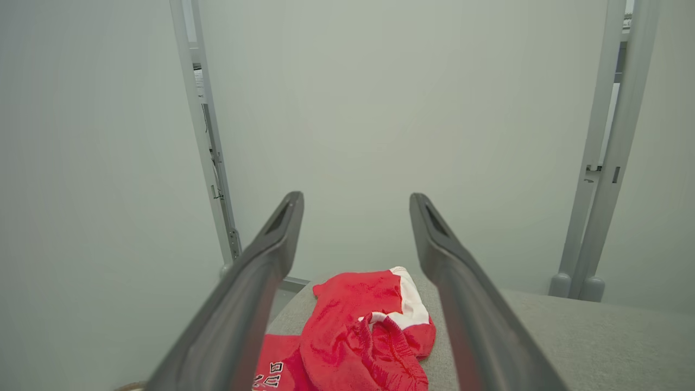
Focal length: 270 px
1. Figure out whether point (77, 373) or the garment near (352, 326) is nearer the camera.
The garment near (352, 326)
2. Work out how far point (502, 135) is from the garment near (352, 326).
~51 cm
3. How far back from the lens is point (502, 135)?
~58 cm
4. Tell me how far into the scene point (636, 51) sits, measured from the camera.
~46 cm
5. the depth at point (352, 134)?
~70 cm
